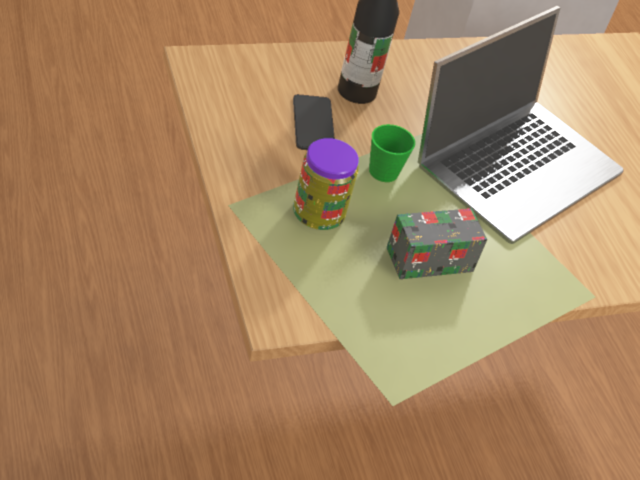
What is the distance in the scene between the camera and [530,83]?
6.288ft

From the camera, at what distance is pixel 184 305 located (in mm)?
2323

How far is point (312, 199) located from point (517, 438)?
91.7 cm

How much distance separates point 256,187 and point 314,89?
29.7cm

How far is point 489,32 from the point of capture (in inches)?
106.54

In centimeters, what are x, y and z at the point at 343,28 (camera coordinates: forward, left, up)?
(317.0, -7.3, 65.7)

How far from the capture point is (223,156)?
5.694ft

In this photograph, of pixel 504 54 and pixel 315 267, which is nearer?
pixel 315 267

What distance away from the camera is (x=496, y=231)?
5.644 feet

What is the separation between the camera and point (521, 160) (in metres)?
1.846

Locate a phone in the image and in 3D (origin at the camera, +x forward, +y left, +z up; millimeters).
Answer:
(312, 119), at (1830, 13, 216)

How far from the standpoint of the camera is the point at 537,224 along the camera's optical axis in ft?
5.707

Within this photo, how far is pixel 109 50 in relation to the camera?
9.502 feet

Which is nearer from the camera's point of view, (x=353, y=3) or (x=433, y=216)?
(x=433, y=216)

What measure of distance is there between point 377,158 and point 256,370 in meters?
0.706

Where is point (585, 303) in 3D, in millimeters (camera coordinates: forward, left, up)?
(1650, -429, -103)

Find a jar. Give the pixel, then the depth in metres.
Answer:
[326, 184], 1.575 metres

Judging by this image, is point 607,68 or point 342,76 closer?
point 342,76

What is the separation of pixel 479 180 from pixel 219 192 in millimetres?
460
